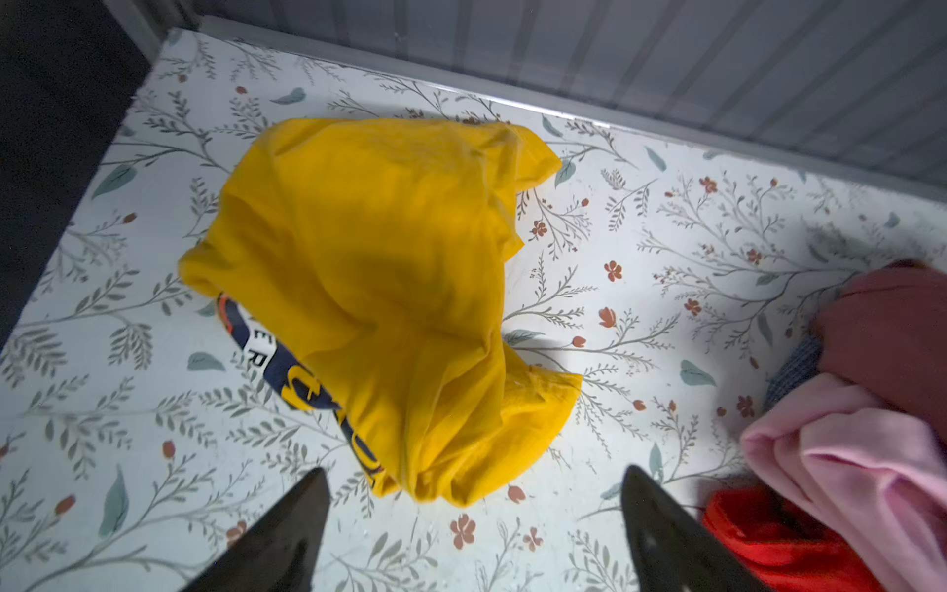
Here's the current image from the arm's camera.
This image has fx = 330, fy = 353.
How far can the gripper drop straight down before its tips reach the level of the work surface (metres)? 0.135 m
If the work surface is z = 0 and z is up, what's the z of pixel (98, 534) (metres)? 0.000 m
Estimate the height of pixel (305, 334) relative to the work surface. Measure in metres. 0.050 m
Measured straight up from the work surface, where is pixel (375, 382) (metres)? 0.058 m
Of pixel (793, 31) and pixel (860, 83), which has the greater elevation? pixel (793, 31)
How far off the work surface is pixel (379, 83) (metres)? 0.000 m
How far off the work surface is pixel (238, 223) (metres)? 0.057 m
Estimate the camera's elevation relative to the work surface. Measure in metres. 0.239 m
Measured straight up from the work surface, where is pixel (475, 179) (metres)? 0.095 m
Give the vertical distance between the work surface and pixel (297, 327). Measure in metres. 0.051 m
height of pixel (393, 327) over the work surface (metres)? 0.062 m
